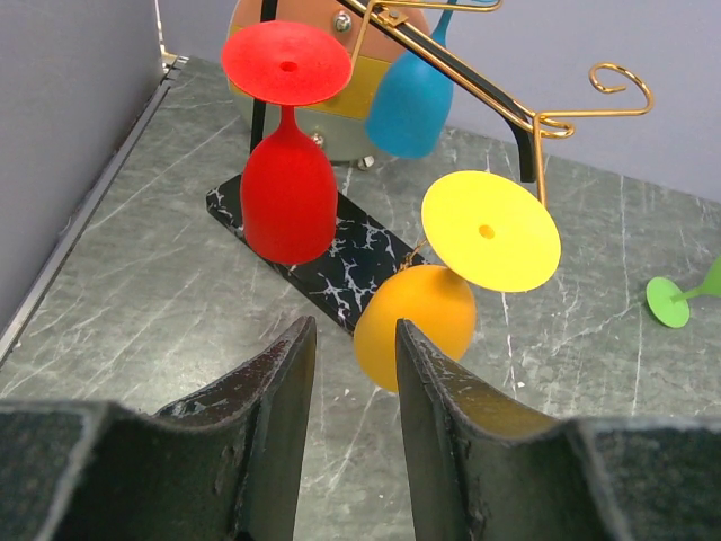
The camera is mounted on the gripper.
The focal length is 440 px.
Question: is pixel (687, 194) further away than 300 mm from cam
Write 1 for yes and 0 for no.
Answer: 1

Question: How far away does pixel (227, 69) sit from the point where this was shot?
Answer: Approximately 243 mm.

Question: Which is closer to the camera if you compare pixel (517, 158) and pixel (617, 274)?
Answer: Pixel (617, 274) is in front.

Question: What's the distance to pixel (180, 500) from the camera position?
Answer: 50 mm, roughly.

